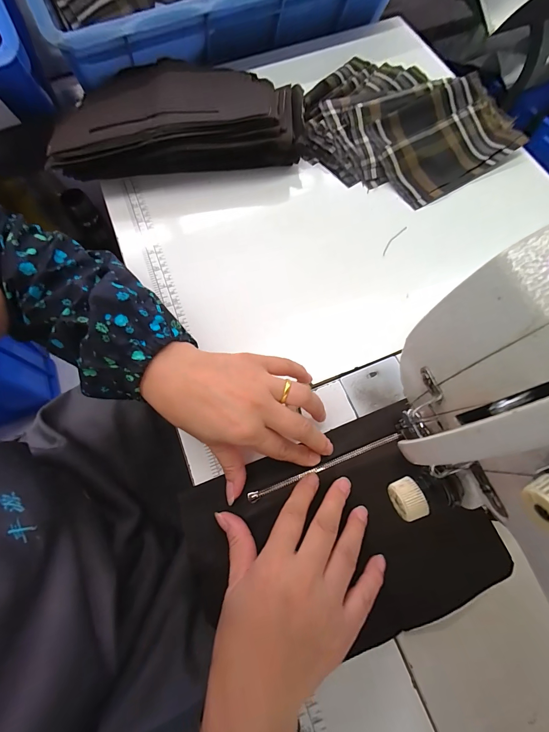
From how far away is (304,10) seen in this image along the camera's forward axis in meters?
0.464

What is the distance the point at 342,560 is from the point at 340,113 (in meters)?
0.504

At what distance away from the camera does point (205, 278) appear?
0.402 m

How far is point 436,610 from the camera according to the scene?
248 mm

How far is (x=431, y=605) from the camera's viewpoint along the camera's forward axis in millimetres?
248

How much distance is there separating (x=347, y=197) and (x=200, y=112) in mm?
205

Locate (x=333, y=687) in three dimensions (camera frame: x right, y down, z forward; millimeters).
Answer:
(44, 243, 239)

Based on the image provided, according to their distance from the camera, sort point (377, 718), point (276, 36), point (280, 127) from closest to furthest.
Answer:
point (377, 718) → point (280, 127) → point (276, 36)

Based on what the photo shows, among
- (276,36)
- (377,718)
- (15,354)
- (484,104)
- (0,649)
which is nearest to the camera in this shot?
(0,649)

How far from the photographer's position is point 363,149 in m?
0.401

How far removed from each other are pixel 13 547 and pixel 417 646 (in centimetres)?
30.8

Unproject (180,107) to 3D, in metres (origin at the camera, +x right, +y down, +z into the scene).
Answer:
(-0.115, -0.315, 0.387)

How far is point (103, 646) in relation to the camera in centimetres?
26.9

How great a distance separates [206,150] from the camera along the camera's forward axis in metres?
0.374

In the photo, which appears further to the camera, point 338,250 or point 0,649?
point 338,250

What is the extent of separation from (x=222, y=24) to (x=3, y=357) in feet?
2.009

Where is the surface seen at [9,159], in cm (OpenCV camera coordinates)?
(-42.3, -33.0, 50.6)

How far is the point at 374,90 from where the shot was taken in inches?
16.94

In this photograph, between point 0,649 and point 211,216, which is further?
point 211,216

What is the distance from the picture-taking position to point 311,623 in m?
0.198

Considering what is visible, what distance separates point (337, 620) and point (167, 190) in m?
0.476

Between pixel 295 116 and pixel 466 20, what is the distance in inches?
64.15

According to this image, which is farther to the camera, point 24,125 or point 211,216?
point 24,125
